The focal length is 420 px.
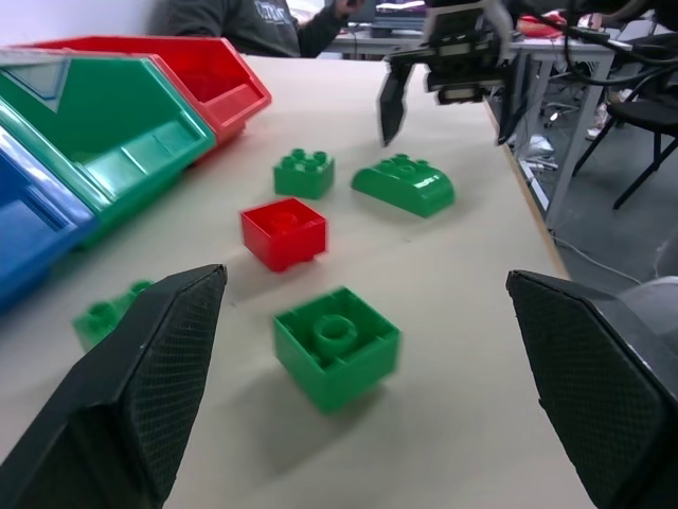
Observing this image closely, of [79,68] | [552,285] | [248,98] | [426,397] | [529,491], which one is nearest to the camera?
[552,285]

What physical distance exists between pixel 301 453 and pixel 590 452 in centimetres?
7.9

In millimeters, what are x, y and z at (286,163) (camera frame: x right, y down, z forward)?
(-32, -59, 267)

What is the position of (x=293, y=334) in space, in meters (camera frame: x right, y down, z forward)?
(-0.014, 0.027, 0.143)

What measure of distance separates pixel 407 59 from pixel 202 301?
0.938 ft

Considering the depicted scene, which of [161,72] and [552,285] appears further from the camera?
[161,72]

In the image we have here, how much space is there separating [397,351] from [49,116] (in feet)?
0.943

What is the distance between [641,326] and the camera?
0.067 meters

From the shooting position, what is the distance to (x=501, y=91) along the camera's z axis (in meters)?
0.297

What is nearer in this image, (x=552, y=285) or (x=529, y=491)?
(x=552, y=285)

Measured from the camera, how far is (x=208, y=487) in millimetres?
112

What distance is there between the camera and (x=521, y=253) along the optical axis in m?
0.215

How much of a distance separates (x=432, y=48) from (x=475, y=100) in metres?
0.052

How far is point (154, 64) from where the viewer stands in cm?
26.6

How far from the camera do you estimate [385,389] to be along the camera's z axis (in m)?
0.141

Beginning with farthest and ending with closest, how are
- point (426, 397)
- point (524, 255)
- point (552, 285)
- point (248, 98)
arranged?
point (248, 98) → point (524, 255) → point (426, 397) → point (552, 285)

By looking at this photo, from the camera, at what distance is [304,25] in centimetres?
129.7

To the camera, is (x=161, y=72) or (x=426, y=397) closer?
(x=426, y=397)

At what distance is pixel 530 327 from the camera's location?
91 mm

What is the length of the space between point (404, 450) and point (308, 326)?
0.165 ft

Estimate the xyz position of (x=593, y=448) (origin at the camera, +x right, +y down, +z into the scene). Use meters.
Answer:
(0.043, 0.032, 0.068)

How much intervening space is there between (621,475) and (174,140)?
0.260 meters

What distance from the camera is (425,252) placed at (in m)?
0.215
